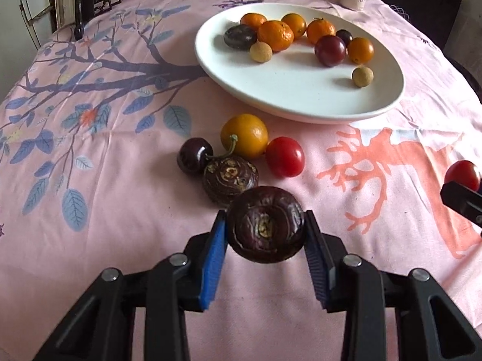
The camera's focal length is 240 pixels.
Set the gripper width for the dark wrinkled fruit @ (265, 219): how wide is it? Best guess: 37 mm.
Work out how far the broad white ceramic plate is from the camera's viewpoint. I'd estimate 241 mm.
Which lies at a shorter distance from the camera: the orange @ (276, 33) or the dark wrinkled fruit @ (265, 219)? The dark wrinkled fruit, by the look of it.
